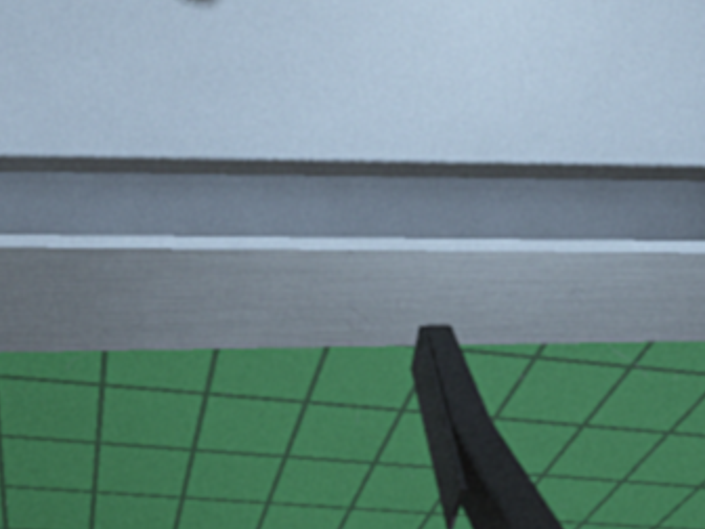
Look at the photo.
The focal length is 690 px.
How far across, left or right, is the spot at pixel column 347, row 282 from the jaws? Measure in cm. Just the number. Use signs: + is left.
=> -4.7
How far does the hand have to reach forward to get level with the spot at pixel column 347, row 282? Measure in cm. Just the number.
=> 11.0
